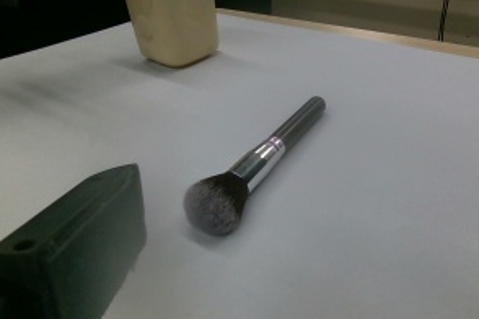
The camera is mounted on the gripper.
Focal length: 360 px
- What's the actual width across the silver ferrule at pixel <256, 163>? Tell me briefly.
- Something like 1.8 cm.
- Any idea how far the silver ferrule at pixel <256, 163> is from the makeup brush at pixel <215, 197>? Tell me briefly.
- Straight line: 4.6 cm.
